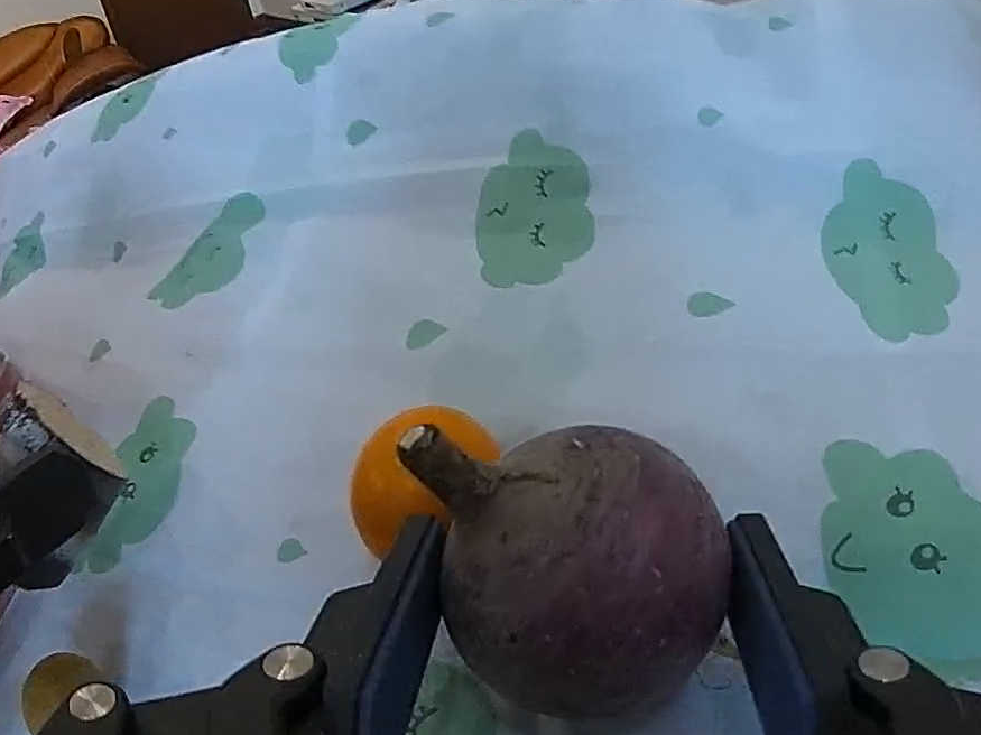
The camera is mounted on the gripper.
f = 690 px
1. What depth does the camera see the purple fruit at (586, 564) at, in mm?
Estimated at 92 mm.
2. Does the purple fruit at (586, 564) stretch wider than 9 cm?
No.
